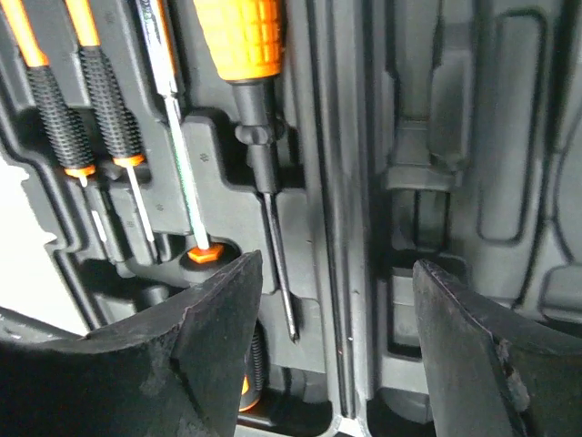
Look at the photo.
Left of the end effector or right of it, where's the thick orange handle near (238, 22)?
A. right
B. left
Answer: B.
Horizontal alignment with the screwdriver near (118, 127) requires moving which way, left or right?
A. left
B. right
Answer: A.
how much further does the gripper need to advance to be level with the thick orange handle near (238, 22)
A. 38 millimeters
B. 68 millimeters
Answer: A.
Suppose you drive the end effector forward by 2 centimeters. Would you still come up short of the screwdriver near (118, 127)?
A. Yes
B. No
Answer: A.
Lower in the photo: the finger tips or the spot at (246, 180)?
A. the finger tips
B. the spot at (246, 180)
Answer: A.
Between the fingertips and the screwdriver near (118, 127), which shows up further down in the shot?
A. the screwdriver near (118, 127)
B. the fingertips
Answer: B.
